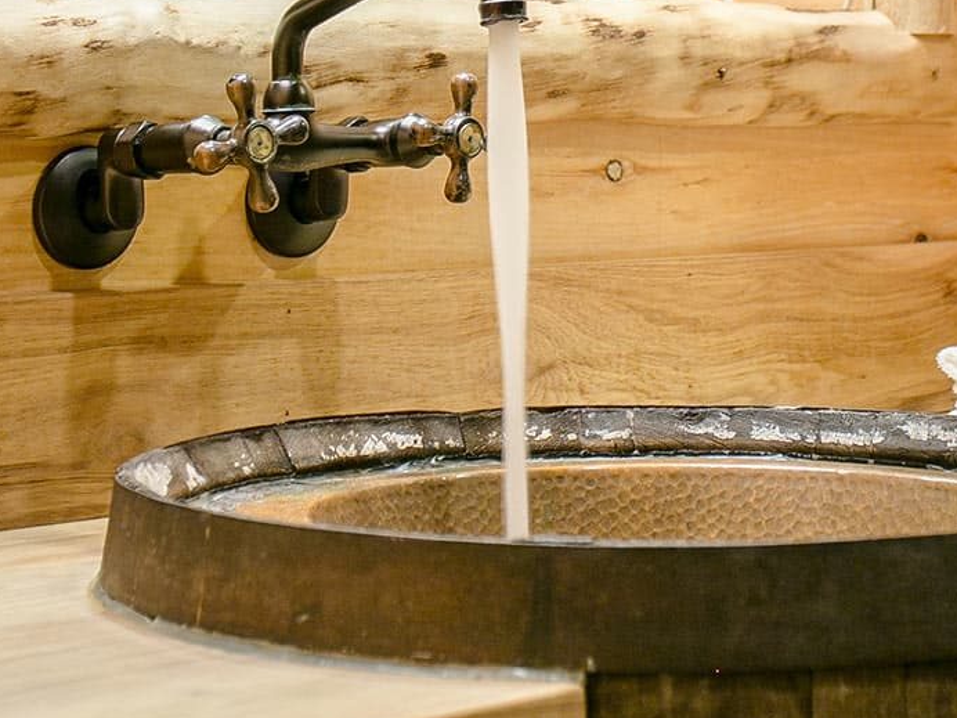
Q1. Is the wall-mounted faucet nearer the camera than the spot at (494, 610), or is it the reverse?
A1. spot at (494, 610)

Q2. Is the spot at (607, 125) nearer the camera than the faucet cross handle located at (252, 143), or is it the reverse?
A2. faucet cross handle located at (252, 143)

Q3. Any idea how far the spot at (840, 490) is from the faucet cross handle located at (252, 143) in metres? Digits only.
A3. 0.4

Q4. Distance, the spot at (607, 125) to the wall-mounted faucet located at (282, 127) in metres? Digits only.
A4. 0.5

Q5. what depth is the spot at (840, 490) at
Give it in metres. Digits only.
A5. 1.6

Q6. Judging from the image, how far is the spot at (494, 610) from the spot at (238, 352) in metres? Digits only.
A6. 0.5

